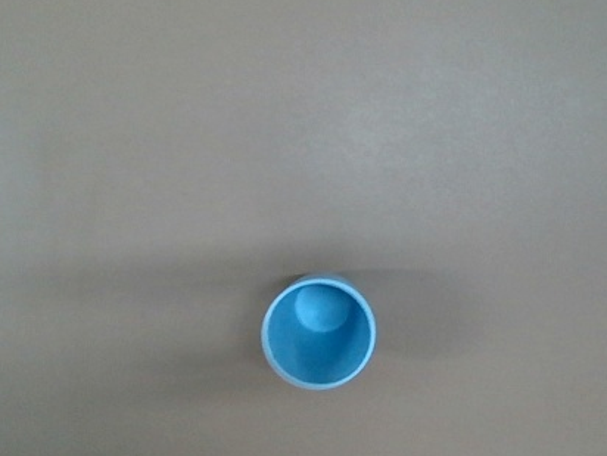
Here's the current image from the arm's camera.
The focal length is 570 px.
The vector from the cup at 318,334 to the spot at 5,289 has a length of 275 mm.
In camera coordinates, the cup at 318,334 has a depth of 485 mm.
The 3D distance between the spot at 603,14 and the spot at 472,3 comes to 108 mm.
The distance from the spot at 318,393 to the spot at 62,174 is 288 mm.
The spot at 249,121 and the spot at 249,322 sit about 170 mm from each other.
